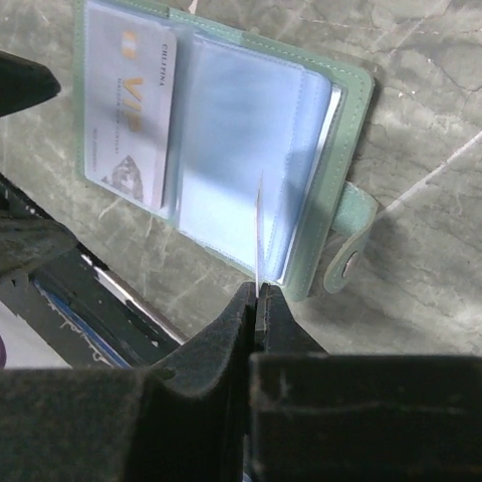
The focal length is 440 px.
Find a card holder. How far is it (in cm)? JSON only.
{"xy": [254, 130], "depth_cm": 17.8}
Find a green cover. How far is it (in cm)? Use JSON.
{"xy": [340, 210], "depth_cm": 17.8}
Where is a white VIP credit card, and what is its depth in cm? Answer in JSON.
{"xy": [131, 45], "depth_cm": 19.8}
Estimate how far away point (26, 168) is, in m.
0.303
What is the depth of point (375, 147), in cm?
16.3
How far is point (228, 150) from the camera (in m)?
0.189
